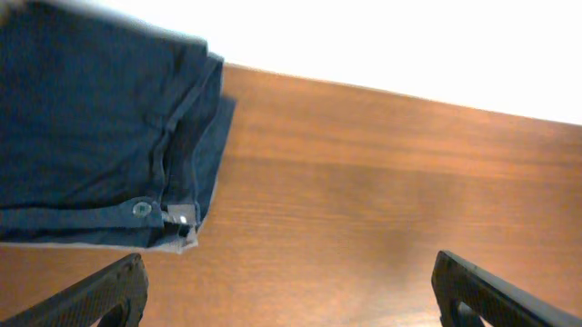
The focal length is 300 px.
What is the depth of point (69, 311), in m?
0.063
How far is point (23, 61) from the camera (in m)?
0.303
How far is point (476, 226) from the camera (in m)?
0.532
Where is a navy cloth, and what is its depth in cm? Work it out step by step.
Position in the image: (115, 113)
Edge pixels: (108, 244), (119, 27)
Apparent size = √((119 − 108)² + (244 − 27)²) = 217 px
True size ≈ 25.2 cm
Depth = focal length × true size / apparent size = 300 × 25.2 / 217 = 34.8 cm
